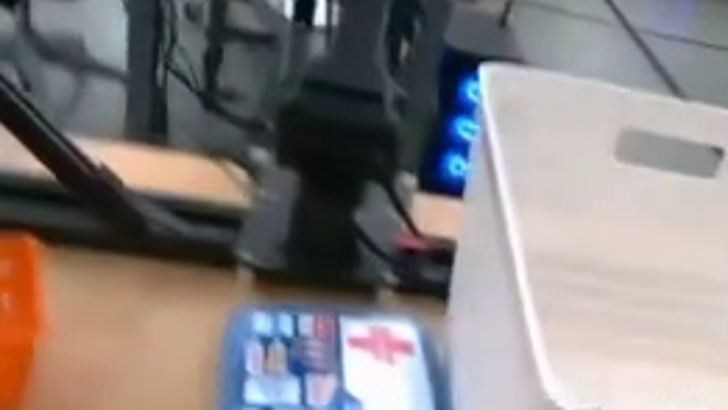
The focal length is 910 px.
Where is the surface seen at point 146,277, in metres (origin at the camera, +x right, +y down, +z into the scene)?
(-0.153, 0.055, 0.706)

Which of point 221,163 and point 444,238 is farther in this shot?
point 221,163

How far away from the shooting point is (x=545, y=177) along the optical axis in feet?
2.002

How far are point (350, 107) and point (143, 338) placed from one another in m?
0.210

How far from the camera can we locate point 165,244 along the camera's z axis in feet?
2.374

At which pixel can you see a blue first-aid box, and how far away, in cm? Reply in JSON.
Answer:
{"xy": [333, 405], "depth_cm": 53.4}

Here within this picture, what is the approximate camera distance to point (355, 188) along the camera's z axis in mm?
706

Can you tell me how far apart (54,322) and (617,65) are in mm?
3379

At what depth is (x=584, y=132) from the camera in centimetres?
59.8

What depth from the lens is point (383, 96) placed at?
67.2 centimetres

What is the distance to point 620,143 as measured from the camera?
1.990 ft

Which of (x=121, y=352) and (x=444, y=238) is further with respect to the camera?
(x=444, y=238)

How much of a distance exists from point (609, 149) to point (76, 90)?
2352 mm

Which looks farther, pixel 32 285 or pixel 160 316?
pixel 160 316

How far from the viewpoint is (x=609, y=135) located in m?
0.599

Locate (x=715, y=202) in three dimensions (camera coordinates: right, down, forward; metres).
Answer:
(0.248, -0.004, 0.613)

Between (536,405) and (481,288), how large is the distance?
0.538ft

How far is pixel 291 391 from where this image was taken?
54.0 centimetres
